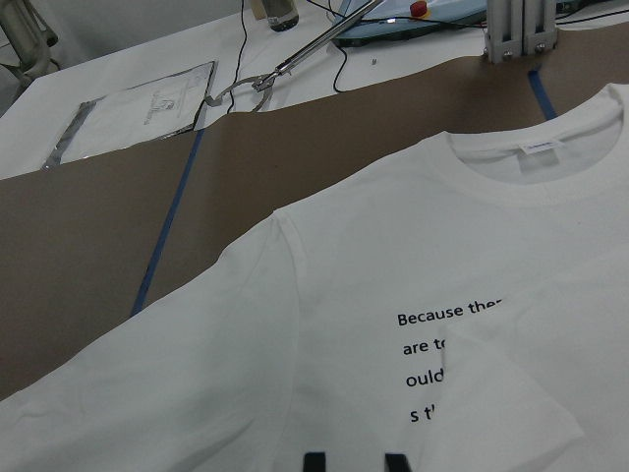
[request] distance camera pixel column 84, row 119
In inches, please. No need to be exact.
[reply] 40 in, roughly.
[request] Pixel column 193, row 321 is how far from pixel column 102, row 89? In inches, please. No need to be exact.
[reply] I get 36 in.
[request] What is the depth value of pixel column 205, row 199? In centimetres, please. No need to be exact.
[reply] Estimated at 51 cm.
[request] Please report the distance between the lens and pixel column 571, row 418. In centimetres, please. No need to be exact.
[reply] Roughly 25 cm from the viewpoint.
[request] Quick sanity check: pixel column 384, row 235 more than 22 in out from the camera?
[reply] No
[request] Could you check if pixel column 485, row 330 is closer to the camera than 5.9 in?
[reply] No
